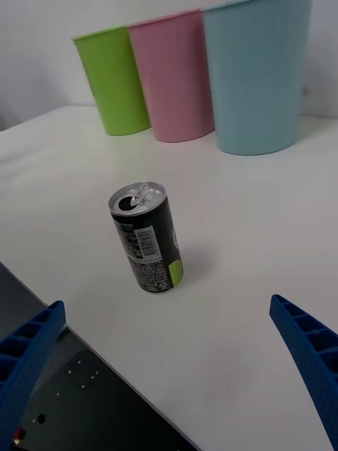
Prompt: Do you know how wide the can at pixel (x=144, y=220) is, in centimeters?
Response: approx. 5 cm

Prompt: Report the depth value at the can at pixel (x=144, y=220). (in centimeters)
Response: approx. 23 cm

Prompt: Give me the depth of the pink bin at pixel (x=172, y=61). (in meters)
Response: approx. 0.51 m

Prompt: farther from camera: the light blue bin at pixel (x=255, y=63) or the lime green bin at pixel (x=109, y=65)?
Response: the lime green bin

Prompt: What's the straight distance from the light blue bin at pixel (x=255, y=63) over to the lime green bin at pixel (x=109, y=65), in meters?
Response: approx. 0.35 m

